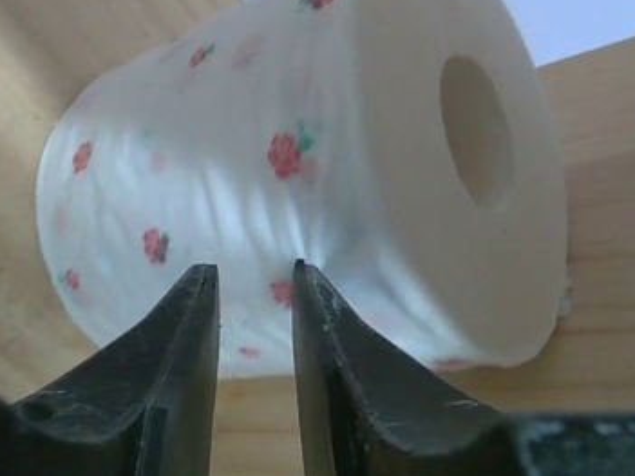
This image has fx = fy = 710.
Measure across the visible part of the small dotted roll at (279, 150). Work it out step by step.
Real size ≈ 15.1 cm
Endpoints: (41, 161), (558, 138)
Apparent size = sqrt((558 - 41)^2 + (161 - 138)^2) = 518 px
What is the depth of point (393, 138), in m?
0.143
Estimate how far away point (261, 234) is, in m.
0.154
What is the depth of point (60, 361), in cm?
20.4
